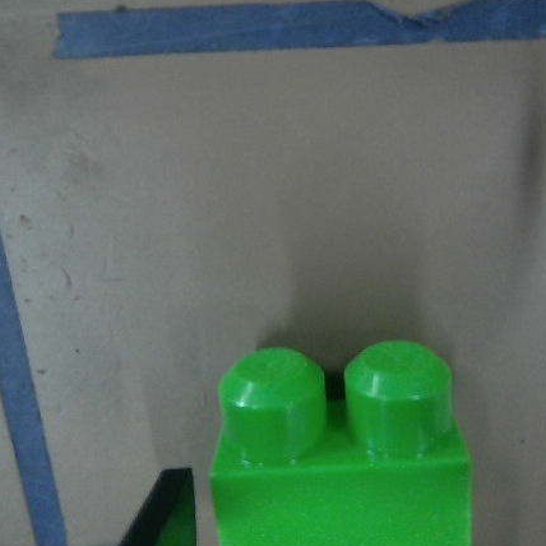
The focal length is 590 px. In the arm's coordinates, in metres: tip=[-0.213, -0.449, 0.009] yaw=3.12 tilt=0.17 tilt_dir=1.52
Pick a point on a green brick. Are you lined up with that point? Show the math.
Green brick: at (341, 496)
Where the gripper would land: (373, 484)
Offset right in the picture: about -0.009 m
Offset up in the picture: about 0.007 m (as if seen from straight overhead; perspective puts the point's pixel below the landing spot)
Picture right, in the arm's axes = (cos(yaw), sin(yaw)) = (cos(3.12), sin(3.12)) = (-1.000, 0.022)
Picture up, in the arm's axes = (-sin(yaw), cos(yaw)) = (-0.022, -1.000)
Move = offset right * picture right + offset up * picture up = -0.009 * (-1.000, 0.022) + 0.007 * (-0.022, -1.000) = (0.009, -0.007) m
New position = tip + move = (-0.213, -0.449) + (0.009, -0.007) = (-0.204, -0.456) m
Length of the move = sqrt(0.009^2 + (-0.007)^2) = 0.011 m
Lined up (within 0.02 m)? 0.011 < 0.02, so yes
